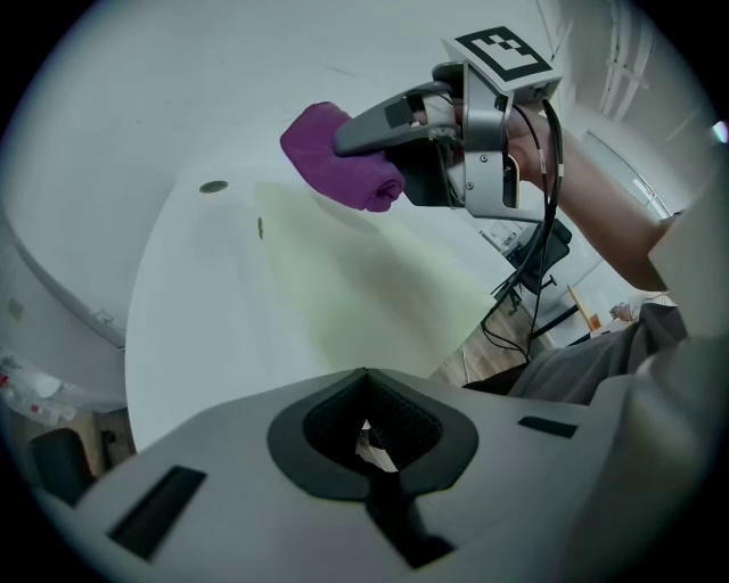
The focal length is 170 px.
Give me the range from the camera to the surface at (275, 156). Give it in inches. Its depth is about 15.9in.
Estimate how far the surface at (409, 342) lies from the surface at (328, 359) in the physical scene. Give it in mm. Close to 106mm.
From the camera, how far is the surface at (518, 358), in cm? I'd say 150.2cm.
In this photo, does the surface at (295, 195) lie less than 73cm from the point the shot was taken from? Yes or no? Yes
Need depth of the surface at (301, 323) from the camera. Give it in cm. The depth is 18.5cm.
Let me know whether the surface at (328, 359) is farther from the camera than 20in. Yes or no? No
